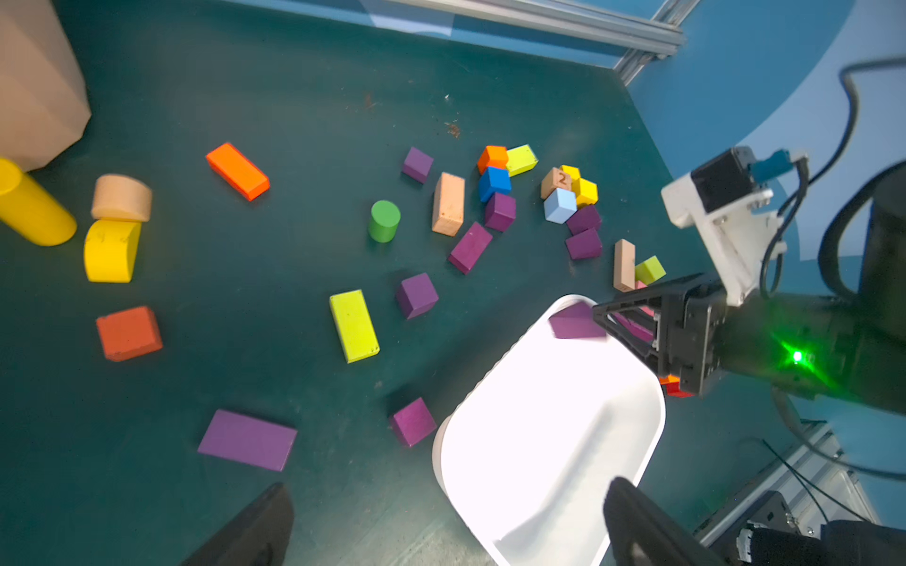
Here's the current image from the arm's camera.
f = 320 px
Question: How far is it from the fingertips to the coloured blocks located at column 494, row 183, in mm? Roughly is fine. Just the number.
Answer: 355

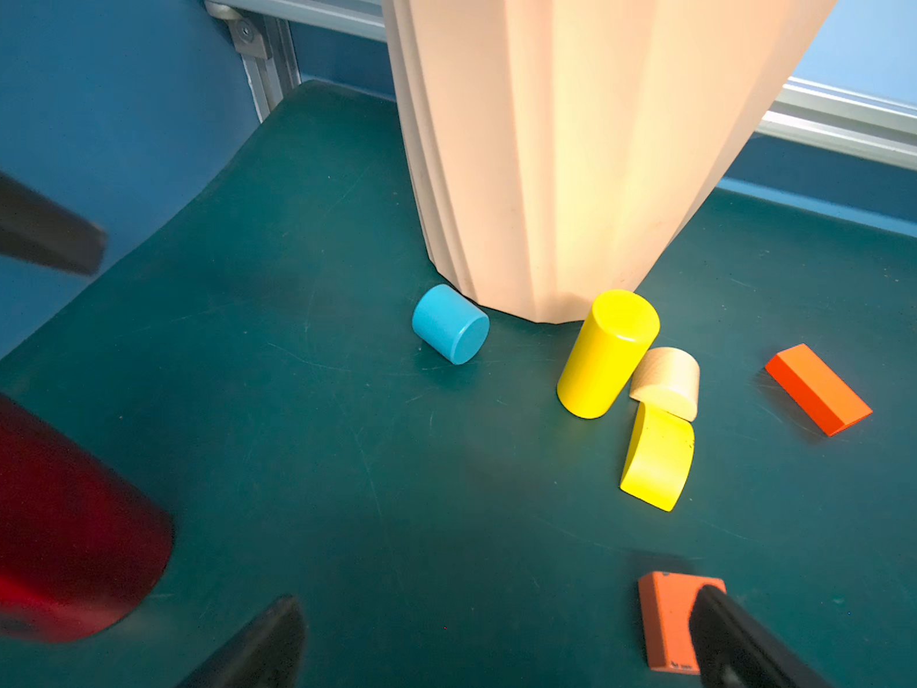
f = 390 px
Question: How far is it from the fingertips to the red spray bottle located at column 37, row 517, in mm? Roughly is fine. Just the number.
Answer: 112

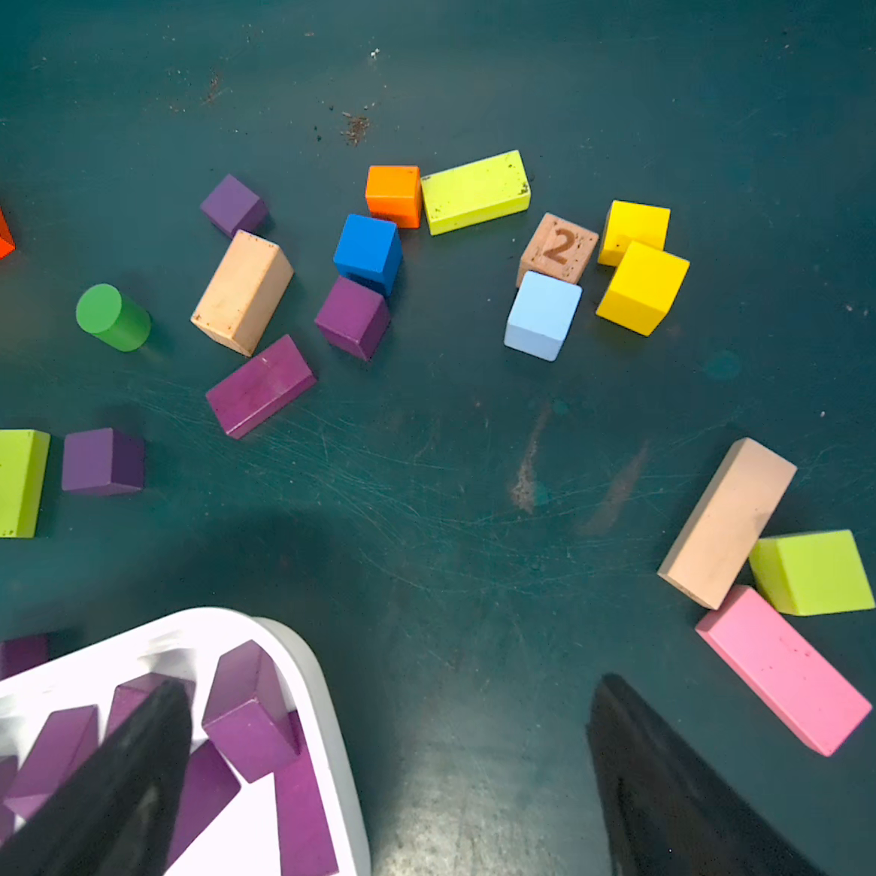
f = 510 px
Question: How far is it from the fingertips to the pink block, in mm? Roughly is fine. Just the number.
Answer: 223

